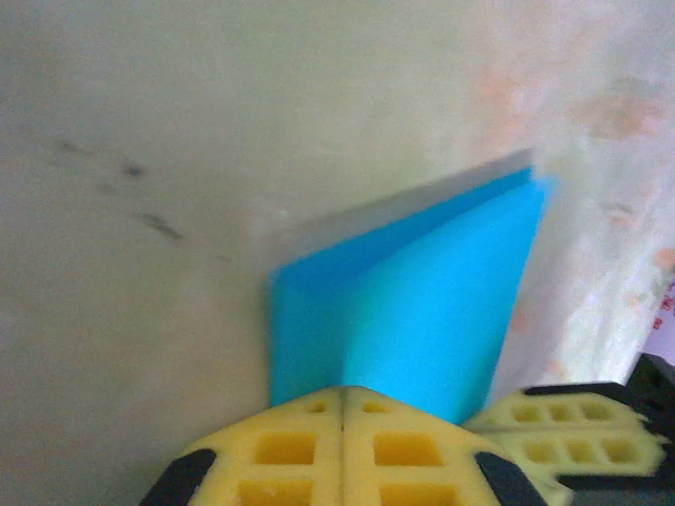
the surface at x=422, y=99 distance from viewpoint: 0.082 m
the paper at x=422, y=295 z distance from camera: 0.104 m
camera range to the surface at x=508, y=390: 0.186 m
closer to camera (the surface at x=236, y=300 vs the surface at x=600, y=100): the surface at x=236, y=300
